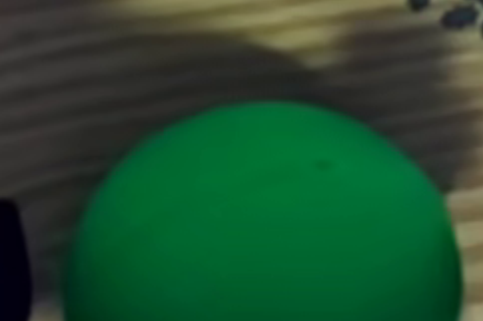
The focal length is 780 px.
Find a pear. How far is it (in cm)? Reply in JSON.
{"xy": [264, 262], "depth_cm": 10.7}
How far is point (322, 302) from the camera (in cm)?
10.7
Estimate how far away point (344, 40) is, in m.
0.16
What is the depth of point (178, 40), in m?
0.16
